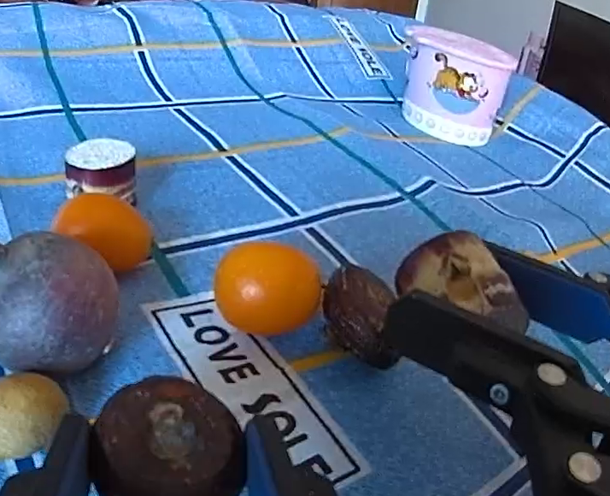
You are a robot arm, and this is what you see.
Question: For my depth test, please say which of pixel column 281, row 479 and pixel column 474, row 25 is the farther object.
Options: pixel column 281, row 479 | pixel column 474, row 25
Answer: pixel column 474, row 25

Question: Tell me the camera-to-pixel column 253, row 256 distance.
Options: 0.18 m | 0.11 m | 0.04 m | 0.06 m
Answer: 0.18 m

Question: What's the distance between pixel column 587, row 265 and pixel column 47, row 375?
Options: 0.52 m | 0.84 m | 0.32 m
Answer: 0.32 m

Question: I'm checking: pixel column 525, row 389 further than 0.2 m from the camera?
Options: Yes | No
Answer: No

